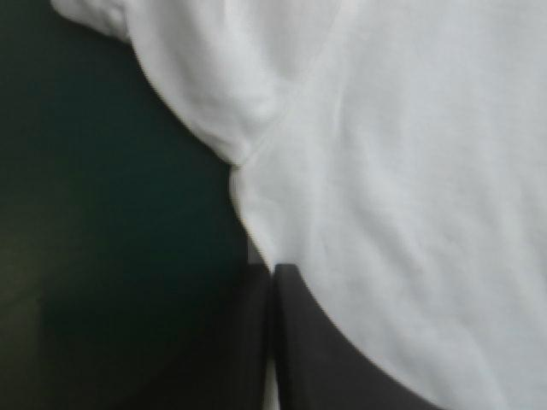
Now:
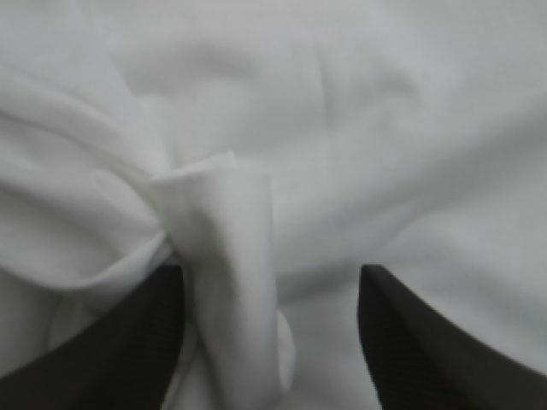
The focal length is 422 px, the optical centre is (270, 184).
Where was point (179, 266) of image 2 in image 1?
on the gripper
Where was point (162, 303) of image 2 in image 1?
on the gripper
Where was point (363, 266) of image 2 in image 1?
on the gripper
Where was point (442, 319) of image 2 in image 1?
on the gripper
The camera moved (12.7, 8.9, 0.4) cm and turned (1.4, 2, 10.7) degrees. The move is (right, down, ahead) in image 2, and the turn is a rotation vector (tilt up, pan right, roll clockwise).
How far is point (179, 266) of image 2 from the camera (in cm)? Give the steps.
Match in image 1: it moves with the camera, so can't triangulate
Depth ≈ 11.5 cm
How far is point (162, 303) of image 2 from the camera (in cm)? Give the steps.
Match in image 1: it moves with the camera, so can't triangulate
Depth ≈ 9.9 cm
